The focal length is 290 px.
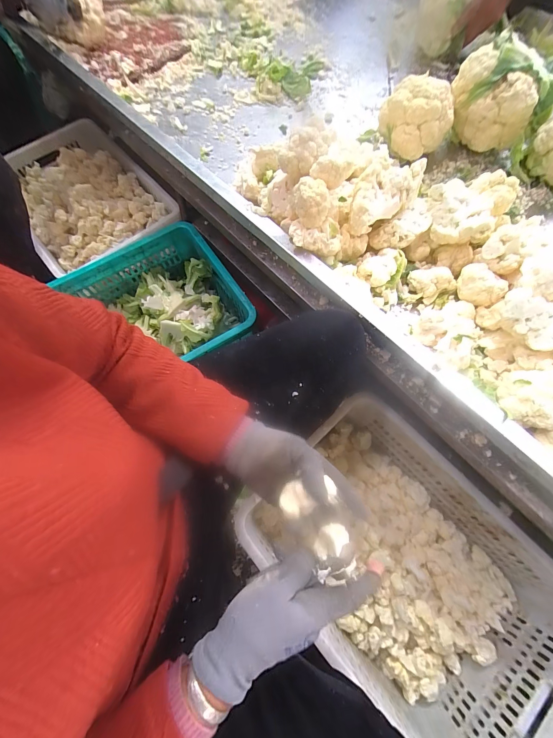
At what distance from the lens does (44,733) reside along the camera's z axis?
0.121 metres

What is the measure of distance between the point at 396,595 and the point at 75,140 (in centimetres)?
146.0

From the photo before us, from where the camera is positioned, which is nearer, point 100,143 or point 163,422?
point 163,422

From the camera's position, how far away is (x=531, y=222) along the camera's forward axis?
0.520 metres

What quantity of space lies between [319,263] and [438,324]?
0.685ft

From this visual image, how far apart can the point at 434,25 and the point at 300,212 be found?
751 mm

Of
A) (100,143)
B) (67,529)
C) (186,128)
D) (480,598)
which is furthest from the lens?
(100,143)

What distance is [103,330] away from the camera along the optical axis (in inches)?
11.49

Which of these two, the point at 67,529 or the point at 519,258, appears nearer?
the point at 67,529

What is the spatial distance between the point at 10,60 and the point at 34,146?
27.9cm

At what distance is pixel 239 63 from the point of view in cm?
78.7

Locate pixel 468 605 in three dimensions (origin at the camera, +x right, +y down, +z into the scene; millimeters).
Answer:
(376, 462, 570)

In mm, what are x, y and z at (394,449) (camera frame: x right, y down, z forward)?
(260, 177, 641)

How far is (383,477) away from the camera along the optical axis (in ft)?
2.189

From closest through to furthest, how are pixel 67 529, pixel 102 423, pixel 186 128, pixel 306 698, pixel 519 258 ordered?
pixel 67 529, pixel 102 423, pixel 306 698, pixel 519 258, pixel 186 128

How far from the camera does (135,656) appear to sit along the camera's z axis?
0.257 metres

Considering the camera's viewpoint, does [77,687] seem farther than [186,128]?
No

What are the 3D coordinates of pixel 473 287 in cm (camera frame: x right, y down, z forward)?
(32.5, -13.5, 48.0)

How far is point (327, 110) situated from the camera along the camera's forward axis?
75.7 cm

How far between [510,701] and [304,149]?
36.46 inches

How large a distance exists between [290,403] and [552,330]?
1.254 feet

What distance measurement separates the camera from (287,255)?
480 mm

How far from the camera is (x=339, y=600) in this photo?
0.259 m
